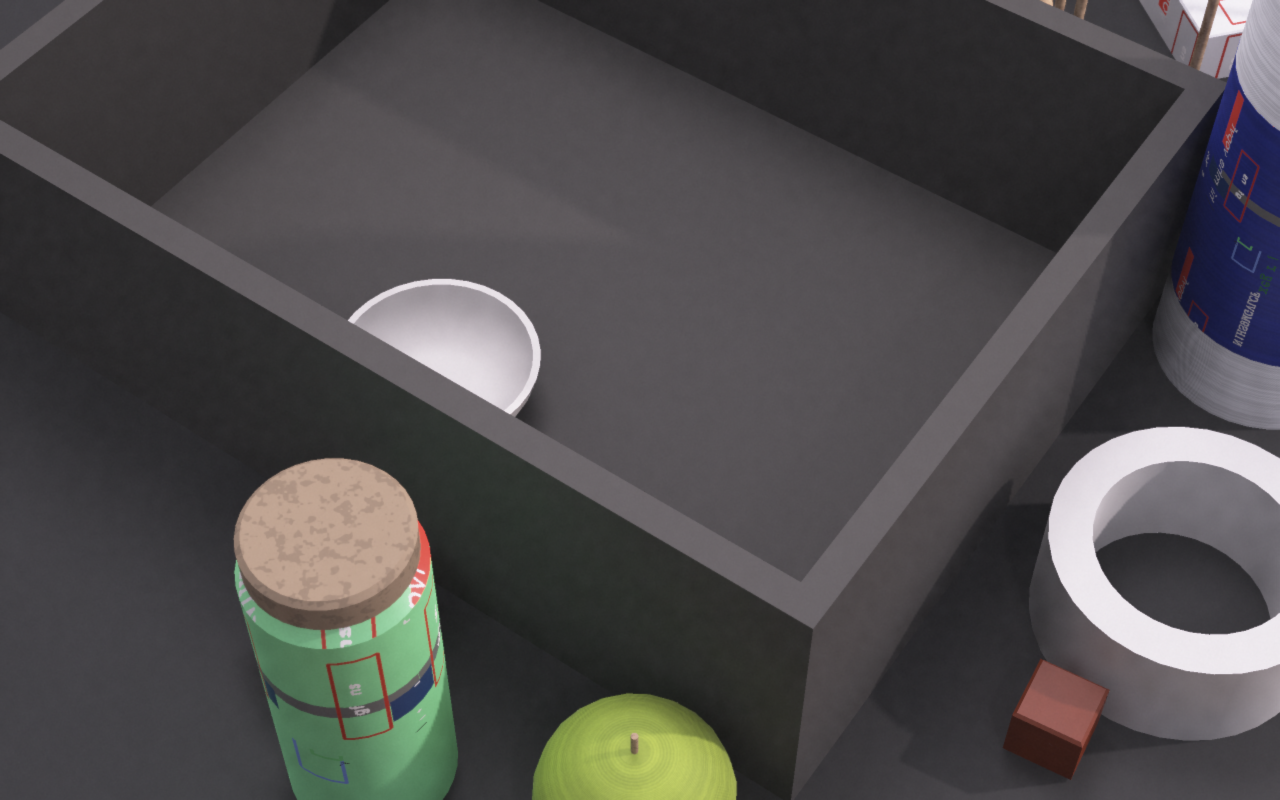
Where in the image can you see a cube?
(1055,719)

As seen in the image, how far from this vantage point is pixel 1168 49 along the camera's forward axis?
99.0cm

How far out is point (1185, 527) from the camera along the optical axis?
81.5cm

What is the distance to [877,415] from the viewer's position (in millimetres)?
852

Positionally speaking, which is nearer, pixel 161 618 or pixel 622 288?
pixel 161 618

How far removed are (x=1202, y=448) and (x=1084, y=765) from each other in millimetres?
128

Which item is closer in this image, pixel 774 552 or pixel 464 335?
pixel 774 552

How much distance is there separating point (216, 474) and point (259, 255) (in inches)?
4.52

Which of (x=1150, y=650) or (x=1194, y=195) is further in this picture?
(x=1194, y=195)

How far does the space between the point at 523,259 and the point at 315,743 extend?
0.29 meters

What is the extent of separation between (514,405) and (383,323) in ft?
0.25

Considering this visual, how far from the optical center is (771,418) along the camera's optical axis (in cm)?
85.1

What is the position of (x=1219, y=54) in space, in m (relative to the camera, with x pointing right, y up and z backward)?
(0.268, 0.160, -0.963)

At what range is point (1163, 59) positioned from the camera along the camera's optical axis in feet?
2.66

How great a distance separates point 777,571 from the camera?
0.67 meters

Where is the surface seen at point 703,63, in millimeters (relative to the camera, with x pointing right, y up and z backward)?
(29, 155, -963)

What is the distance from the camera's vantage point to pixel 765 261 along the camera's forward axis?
0.90m

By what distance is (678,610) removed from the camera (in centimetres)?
70.0
